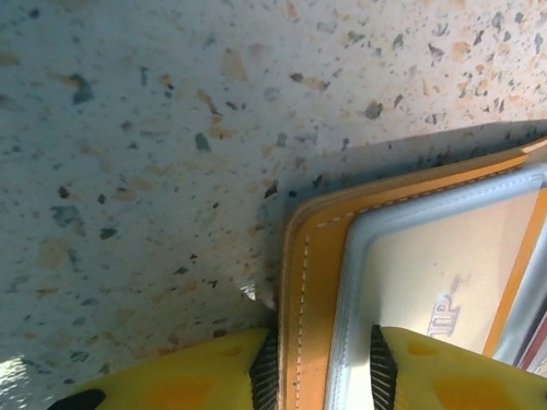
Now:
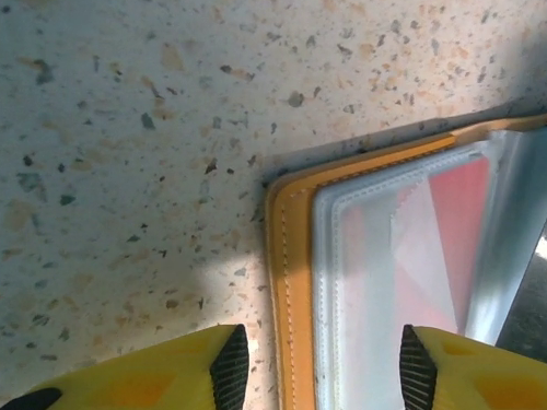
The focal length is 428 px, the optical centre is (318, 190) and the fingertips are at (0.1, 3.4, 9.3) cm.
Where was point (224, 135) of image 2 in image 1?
[289, 154]
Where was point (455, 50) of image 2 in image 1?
out of view
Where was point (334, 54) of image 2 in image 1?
[423, 55]
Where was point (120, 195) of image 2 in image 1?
[168, 225]
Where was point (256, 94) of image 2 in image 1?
[329, 106]
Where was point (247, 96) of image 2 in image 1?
[318, 109]
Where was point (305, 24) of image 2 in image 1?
[394, 20]
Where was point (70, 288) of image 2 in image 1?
[110, 323]
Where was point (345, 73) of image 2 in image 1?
[432, 78]
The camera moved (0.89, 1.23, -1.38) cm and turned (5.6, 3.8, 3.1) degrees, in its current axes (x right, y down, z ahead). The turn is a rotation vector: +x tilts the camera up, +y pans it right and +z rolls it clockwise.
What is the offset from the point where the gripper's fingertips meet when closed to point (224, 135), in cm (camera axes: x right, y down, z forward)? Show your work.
Same point in image 1: (289, 154)
Lens distortion: small
With the camera's turn undone = (289, 154) rotated by (-5.6, -3.8, -3.1) degrees = (260, 198)
Disparity in y = 198 - 135 = 63 px
Pixels from centre = 198 - 190 = 8 px
Depth = (focal length · move down - pixels from centre · move ahead) / disparity = (428 · 1.23 - 8 · (-1.38)) / 63 = (526.44 - (-11.04)) / 63 = 537.48 / 63 = 8.5 cm
Right of the camera = (x - centre x) · depth / focal length = (224 - 318) · 8.5 / 428 = -1.9 cm
Down from the camera = (y - centre y) · depth / focal length = (135 - 190) · 8.5 / 428 = -1.1 cm
From the fingertips = (right, down, depth) - fingertips = (-1.9, -1.1, 8.5) - (0.1, 3.4, 9.3) = (-2.0, -4.5, -0.8) cm
Would the fingertips close on that exact spot? no
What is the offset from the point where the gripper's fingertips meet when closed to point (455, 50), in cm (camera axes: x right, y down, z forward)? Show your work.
Same point in image 1: out of view, so can't triangulate
Depth ≈ 11.3 cm
Right of the camera = (x - centre x) · depth / focal length = (455 - 318) · 11.3 / 428 = 3.6 cm
Down from the camera = (y - centre y) · depth / focal length = (50 - 190) · 11.3 / 428 = -3.7 cm
From the fingertips = (right, down, depth) - fingertips = (3.6, -3.7, 11.3) - (0.1, 3.4, 9.3) = (3.5, -7.1, 2.0) cm
Would the fingertips close on that exact spot? no
